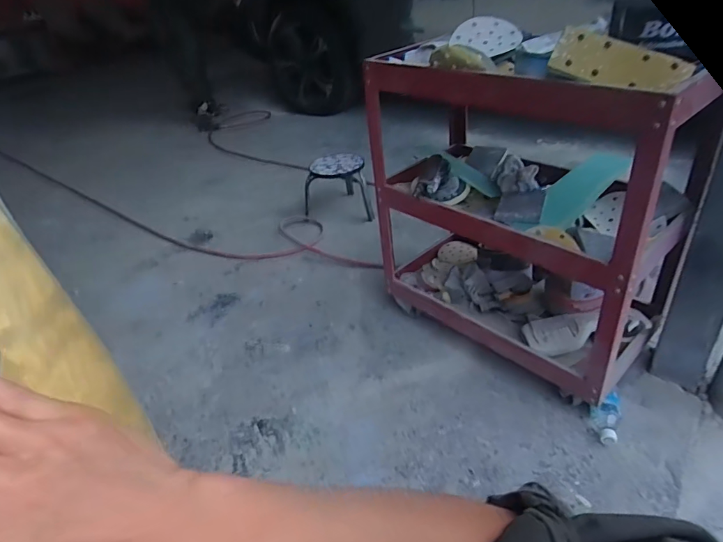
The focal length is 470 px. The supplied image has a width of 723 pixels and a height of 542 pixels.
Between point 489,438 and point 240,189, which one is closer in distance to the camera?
point 489,438

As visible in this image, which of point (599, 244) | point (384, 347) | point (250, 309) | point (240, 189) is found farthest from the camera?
point (240, 189)

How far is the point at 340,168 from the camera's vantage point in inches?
72.71

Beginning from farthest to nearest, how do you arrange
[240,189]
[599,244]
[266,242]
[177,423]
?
[240,189] > [266,242] > [177,423] > [599,244]

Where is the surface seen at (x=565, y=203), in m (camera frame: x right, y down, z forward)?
(0.451, -0.150, 1.033)

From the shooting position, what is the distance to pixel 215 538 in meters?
0.236

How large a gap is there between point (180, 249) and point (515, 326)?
1349 mm

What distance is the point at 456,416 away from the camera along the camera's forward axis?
1.111 meters

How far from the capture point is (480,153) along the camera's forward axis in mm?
1292

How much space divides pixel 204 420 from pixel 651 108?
1141 millimetres

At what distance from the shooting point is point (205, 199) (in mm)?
2221

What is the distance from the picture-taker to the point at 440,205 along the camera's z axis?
1.077 meters

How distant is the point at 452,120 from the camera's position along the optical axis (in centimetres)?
132.2

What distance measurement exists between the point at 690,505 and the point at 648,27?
89.1 centimetres

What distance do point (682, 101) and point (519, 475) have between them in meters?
0.746

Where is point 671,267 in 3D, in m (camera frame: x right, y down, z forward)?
(0.685, -0.007, 1.034)

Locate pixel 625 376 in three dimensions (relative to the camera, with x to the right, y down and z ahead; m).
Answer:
(0.621, 0.248, 1.102)

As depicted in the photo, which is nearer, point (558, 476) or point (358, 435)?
point (558, 476)

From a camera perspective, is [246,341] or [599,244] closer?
[599,244]

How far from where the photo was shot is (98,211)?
2162 millimetres

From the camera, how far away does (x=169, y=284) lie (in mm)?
1678

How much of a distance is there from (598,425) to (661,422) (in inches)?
5.23

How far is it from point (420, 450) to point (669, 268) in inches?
27.24
